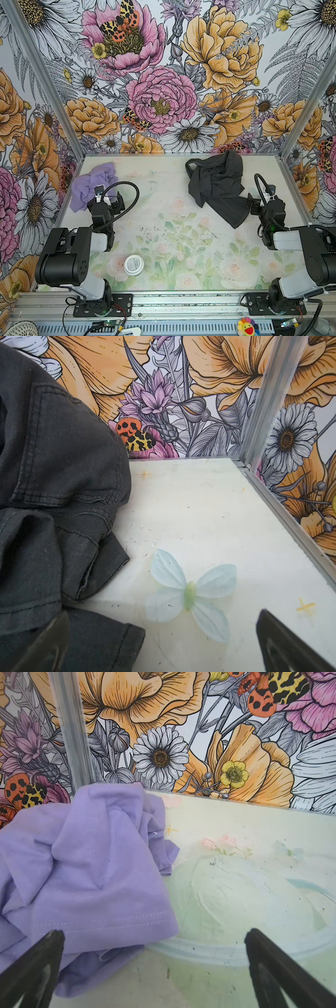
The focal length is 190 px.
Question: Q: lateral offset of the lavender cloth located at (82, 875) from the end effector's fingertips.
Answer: Left: 6.2 cm.

